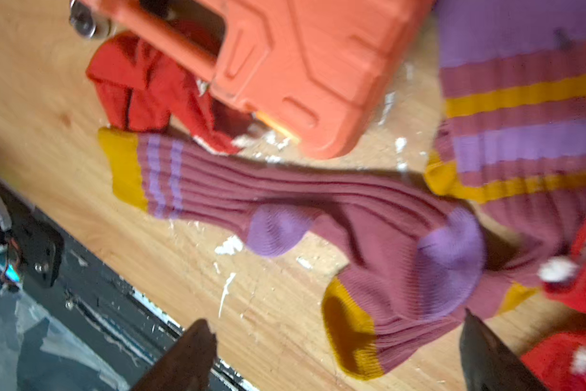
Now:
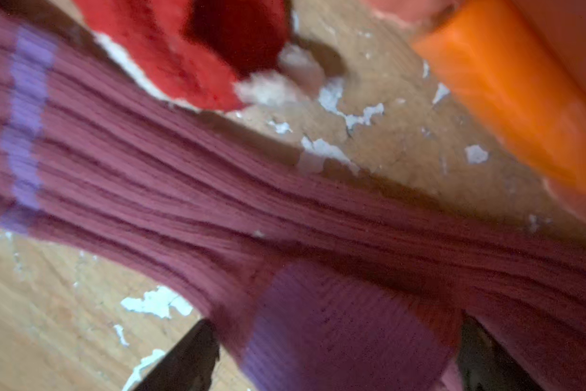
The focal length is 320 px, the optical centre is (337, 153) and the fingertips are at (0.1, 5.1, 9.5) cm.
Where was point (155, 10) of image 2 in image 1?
[208, 124]
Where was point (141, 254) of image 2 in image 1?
[217, 218]
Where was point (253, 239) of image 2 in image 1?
[252, 201]
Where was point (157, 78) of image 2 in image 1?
[213, 146]
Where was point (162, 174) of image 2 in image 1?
[218, 181]
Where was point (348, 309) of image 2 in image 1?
[282, 220]
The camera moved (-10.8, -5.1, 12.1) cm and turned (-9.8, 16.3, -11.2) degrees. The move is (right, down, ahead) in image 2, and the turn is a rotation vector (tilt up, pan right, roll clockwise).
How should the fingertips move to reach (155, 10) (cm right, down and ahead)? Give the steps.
Match in image 1: (208, 124)
Lens distortion: small
Corrected for the turn = (208, 124) rotated by (9.8, -16.3, 11.2) degrees = (93, 16)
Parallax in x = 93 − 155 = -62 px
Pixels from centre = 93 − 337 = -244 px
Depth = (focal length × move right − pixels from centre × move ahead) / parallax = (320 × (-10.8) − (-244) × 12.1) / (-62) = (-3456 − (-2952.4)) / (-62) = -503.6 / (-62) = 8.1 cm
Right of the camera ≈ -4.6 cm
Down from the camera ≈ -3.3 cm
From the fingertips = (right, down, depth) − fingertips = (-4.6, -3.3, 8.1) − (0.1, 5.1, 9.5) = (-4.7, -8.4, -1.4) cm
Between the fingers? no
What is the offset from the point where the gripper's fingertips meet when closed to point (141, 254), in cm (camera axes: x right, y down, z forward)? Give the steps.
Match in image 1: (217, 218)
Lens distortion: small
Corrected for the turn = (217, 218) rotated by (9.8, -16.3, 11.2) degrees = (93, 131)
Parallax in y = 131 − 254 = -123 px
Pixels from centre = 131 − 153 = -22 px
Depth = (focal length × move down − pixels from centre × move ahead) / parallax = (320 × (-5.1) − (-22) × 12.1) / (-123) = (-1632 − (-266.2)) / (-123) = -1365.8 / (-123) = 11.1 cm
Right of the camera ≈ -6.8 cm
Down from the camera ≈ 3.3 cm
From the fingertips = (right, down, depth) − fingertips = (-6.8, 3.3, 11.1) − (0.1, 5.1, 9.5) = (-6.9, -1.8, 1.6) cm
Between the fingers? no
